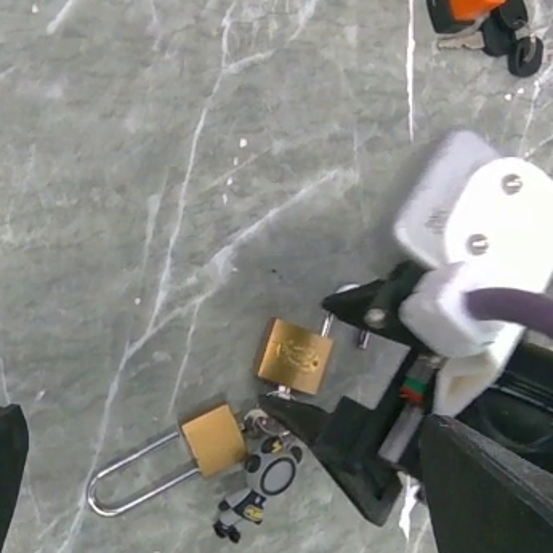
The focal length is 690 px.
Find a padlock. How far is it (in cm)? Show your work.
Location: (210, 431)
Endpoints: (88, 504), (241, 427)
Apparent size = √((241 − 88)² + (504 − 427)²) = 171 px
Physical size ≈ 8.2 cm
Distance from the camera = focal length × physical size ÷ apparent size = 690 × 8.2 ÷ 171 = 33.1 cm
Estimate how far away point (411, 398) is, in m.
0.218
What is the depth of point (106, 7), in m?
0.316
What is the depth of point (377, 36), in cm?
37.1
